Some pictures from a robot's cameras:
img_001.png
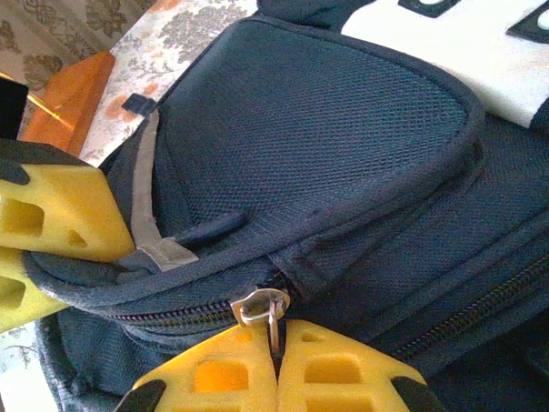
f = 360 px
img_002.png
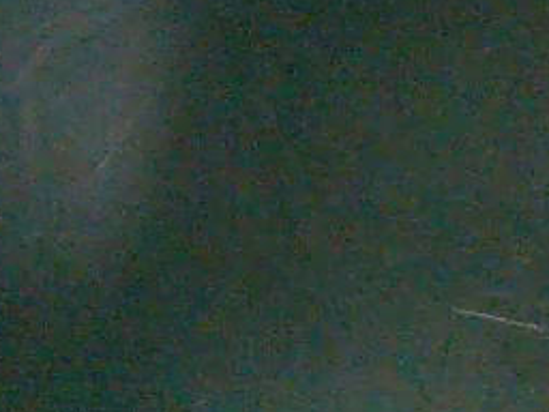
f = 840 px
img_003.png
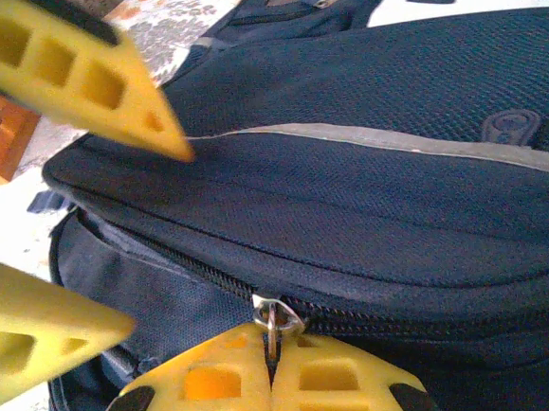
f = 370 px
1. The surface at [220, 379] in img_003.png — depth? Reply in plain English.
The distance from the camera to the surface at [220, 379] in img_003.png comes out to 7.2 cm.
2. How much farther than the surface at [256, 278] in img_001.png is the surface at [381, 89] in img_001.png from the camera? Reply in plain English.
Relative to the surface at [256, 278] in img_001.png, the surface at [381, 89] in img_001.png is further back by 3.9 cm.
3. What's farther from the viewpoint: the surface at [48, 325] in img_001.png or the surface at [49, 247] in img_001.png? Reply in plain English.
Ranking the surface at [48, 325] in img_001.png and the surface at [49, 247] in img_001.png by depth, the farther comes out as the surface at [48, 325] in img_001.png.
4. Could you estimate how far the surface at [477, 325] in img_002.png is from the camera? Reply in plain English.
The distance from the camera to the surface at [477, 325] in img_002.png is 7.6 cm.
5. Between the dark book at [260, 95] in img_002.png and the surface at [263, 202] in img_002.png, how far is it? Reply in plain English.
A string stretched from the surface at [263, 202] in img_002.png to the dark book at [260, 95] in img_002.png would measure 0.9 cm.
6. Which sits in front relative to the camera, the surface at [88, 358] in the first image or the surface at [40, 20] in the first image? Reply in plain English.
The surface at [88, 358] in the first image and the surface at [40, 20] in the first image differ in depth, and the closer of them is the surface at [88, 358] in the first image.
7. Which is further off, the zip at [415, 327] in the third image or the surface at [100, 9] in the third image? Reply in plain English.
Out of the zip at [415, 327] in the third image and the surface at [100, 9] in the third image, the one further from the camera is the surface at [100, 9] in the third image.
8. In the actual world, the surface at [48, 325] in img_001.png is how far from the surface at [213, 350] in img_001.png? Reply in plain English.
The segment joining the surface at [48, 325] in img_001.png and the surface at [213, 350] in img_001.png has a length of 8.9 cm.
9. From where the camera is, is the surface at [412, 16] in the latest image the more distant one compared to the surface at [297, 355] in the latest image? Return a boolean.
True
